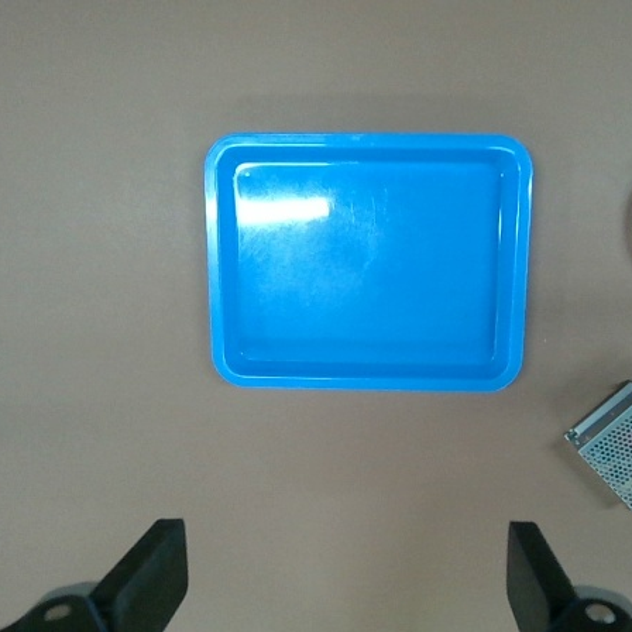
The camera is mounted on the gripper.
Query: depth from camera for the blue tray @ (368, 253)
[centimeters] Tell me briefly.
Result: The blue tray @ (368, 253) is at a depth of 59.6cm.
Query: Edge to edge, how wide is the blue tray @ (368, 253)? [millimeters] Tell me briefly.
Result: The estimated width of the blue tray @ (368, 253) is 335mm.
